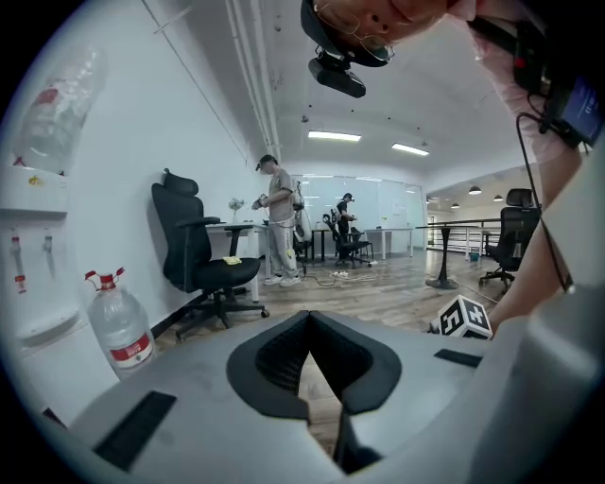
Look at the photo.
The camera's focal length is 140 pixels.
The estimated depth of the surface at (333,278) from the camera is 1.91m.
The distance separating the surface at (195,307) and the surface at (333,278) is roughly 1.60m.
Looking through the camera, the surface at (296,115) is about 2.73m away.
From the viewpoint of this photo, the surface at (377,301) is 1.17m away.
